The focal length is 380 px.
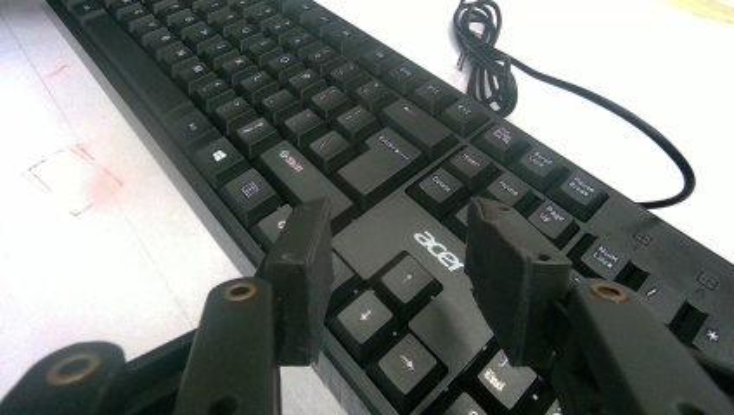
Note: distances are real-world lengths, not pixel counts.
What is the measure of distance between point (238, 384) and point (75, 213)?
157mm

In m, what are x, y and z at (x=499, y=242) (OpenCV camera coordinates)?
(0.028, 0.008, 0.080)

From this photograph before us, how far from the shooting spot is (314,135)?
16.6 cm

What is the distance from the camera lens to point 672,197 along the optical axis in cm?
14.8

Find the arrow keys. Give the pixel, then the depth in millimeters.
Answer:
(381, 315), 119 millimeters

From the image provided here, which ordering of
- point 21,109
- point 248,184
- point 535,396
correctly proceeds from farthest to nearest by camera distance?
point 21,109
point 248,184
point 535,396

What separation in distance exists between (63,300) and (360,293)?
112 mm

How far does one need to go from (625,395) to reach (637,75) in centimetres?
25.7

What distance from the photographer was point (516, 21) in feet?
0.88

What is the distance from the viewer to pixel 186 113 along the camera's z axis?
0.567 feet

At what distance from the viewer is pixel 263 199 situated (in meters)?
0.14

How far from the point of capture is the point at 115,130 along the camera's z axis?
192mm

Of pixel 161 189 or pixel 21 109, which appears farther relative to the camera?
pixel 21 109

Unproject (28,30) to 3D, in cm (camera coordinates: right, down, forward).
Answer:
(-21.9, -11.5, 24.3)

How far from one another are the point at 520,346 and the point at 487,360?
45 mm

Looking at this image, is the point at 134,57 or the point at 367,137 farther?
the point at 134,57

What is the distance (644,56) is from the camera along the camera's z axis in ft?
0.82

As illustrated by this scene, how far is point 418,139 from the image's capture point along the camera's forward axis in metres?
0.16
